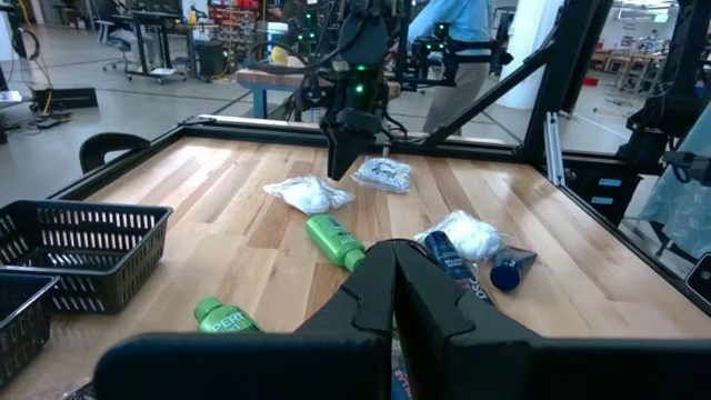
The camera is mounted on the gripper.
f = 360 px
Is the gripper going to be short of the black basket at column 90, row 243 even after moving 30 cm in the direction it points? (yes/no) no
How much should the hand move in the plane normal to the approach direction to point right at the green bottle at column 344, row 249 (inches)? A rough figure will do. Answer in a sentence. The alignment correction needed for the green bottle at column 344, row 249 in the gripper frame is 1 in left and 5 in down.
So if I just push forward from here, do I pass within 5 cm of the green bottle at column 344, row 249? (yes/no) no
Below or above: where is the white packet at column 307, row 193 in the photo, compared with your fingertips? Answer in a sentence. The white packet at column 307, row 193 appears above the fingertips in the photo.
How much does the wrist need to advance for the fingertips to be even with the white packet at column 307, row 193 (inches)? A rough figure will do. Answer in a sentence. The axial distance from the jaws to the white packet at column 307, row 193 is 15 in.
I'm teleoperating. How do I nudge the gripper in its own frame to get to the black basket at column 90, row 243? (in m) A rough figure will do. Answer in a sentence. The hand-frame displacement from the fingertips to the black basket at column 90, row 243 is 0.29 m left, 0.11 m down and 0.24 m forward.
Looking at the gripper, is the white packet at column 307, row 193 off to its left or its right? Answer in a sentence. The side of the gripper that the white packet at column 307, row 193 is on is the left.
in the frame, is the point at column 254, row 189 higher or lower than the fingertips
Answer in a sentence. In the frame, the point at column 254, row 189 appears higher than the fingertips.
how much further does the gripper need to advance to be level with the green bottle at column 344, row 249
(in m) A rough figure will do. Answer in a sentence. Measured along the approach axis, the fingertips are short of the green bottle at column 344, row 249 by 0.24 m.
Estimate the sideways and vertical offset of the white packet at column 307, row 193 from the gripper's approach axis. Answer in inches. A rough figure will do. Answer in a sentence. To center the white packet at column 307, row 193 on the tool axis, the gripper moves 3 in left and 4 in down.
